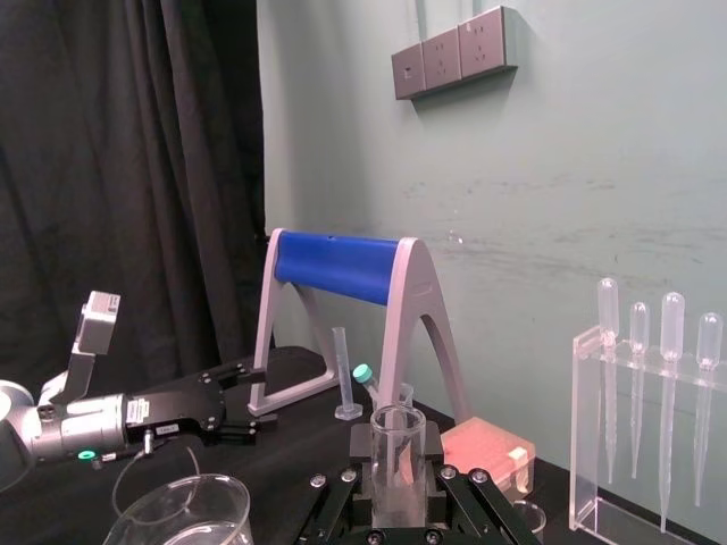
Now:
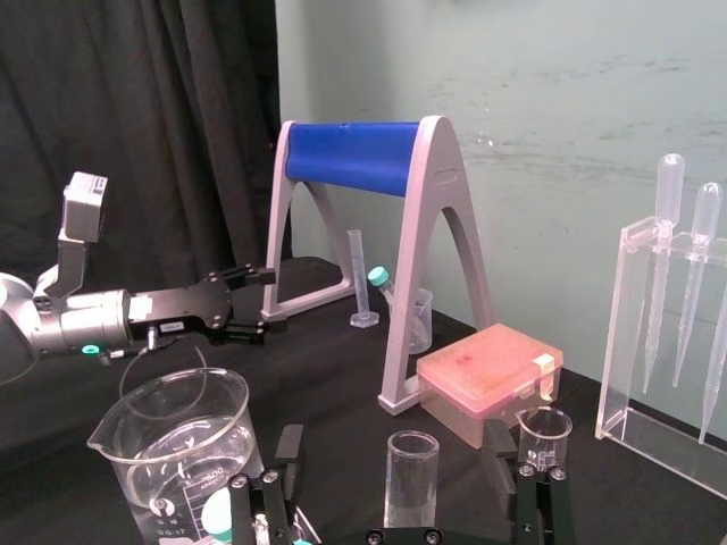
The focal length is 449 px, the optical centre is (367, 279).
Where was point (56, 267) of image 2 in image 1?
[62, 377]
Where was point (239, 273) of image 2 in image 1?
[231, 372]
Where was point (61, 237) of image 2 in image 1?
[74, 351]
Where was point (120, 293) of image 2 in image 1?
[120, 398]
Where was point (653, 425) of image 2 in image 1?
[621, 514]
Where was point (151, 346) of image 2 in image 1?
[147, 450]
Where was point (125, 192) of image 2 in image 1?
[112, 283]
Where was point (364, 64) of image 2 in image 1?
[343, 167]
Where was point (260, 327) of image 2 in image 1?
[252, 427]
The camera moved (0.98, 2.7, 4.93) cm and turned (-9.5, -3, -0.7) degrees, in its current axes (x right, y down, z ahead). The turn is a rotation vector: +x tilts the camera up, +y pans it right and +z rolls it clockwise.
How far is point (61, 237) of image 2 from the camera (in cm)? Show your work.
Same point in image 1: (74, 351)
Lens distortion: small
Without the rotation = (74, 351) rotated by (9.5, 3, 0.7) degrees = (109, 272)
Disparity in x = 109 - 61 = 48 px
Pixels from centre = 109 - 367 = -258 px
Depth = (focal length * move right - pixels from centre * move ahead) / disparity = (449 * 0.98 - (-258) * 4.93) / 48 = (440.02 - (-1271.94)) / 48 = 1711.96 / 48 = 35.7 cm
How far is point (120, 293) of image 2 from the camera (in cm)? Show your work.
Same point in image 1: (120, 398)
Lens distortion: small
Without the rotation = (120, 398) rotated by (9.5, 3, 0.7) degrees = (155, 316)
Disparity in x = 155 - 120 = 35 px
Pixels from centre = 155 - 367 = -212 px
Depth = (focal length * move right - pixels from centre * move ahead) / disparity = (449 * 0.98 - (-212) * 4.93) / 35 = (440.02 - (-1045.16)) / 35 = 1485.18 / 35 = 42.4 cm
